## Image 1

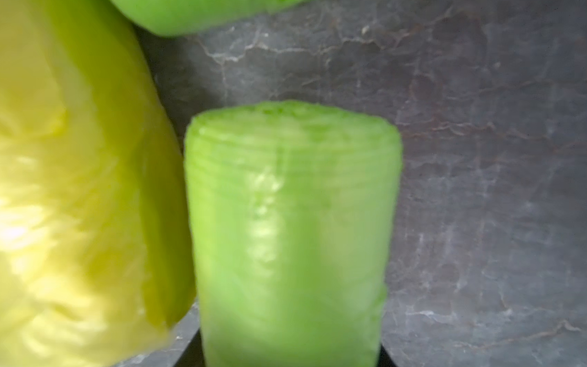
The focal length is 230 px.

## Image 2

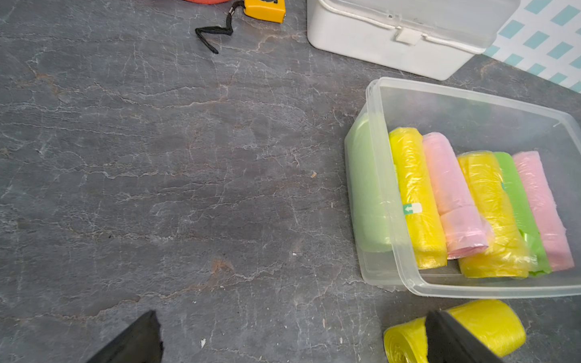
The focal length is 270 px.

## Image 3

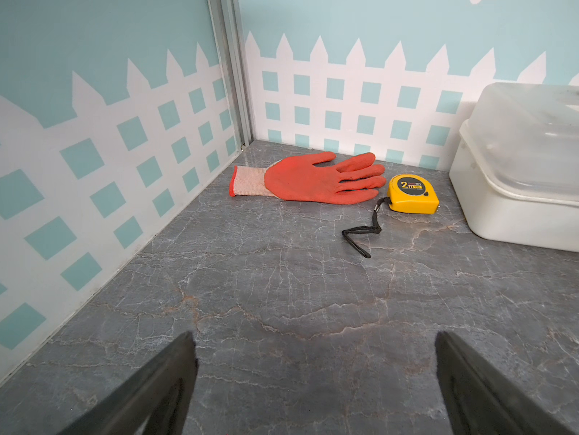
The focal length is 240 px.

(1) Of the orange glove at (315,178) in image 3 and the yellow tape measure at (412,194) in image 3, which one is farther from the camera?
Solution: The orange glove.
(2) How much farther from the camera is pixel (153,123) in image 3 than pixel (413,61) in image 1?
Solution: 24.9 centimetres.
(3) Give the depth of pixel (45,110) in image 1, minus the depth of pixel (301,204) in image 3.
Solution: -28.8 centimetres.
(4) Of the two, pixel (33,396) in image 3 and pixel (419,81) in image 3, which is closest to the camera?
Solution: Pixel (33,396) in image 3.
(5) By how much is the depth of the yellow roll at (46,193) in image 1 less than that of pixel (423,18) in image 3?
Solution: 26.3 centimetres.
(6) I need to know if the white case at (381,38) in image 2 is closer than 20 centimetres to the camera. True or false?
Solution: False.
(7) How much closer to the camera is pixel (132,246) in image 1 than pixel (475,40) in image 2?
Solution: 32.3 centimetres.
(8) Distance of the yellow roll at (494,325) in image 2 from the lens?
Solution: 25.7 centimetres.
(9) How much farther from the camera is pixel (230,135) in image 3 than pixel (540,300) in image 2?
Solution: 16.0 centimetres.
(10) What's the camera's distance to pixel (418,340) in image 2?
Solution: 23.3 centimetres.
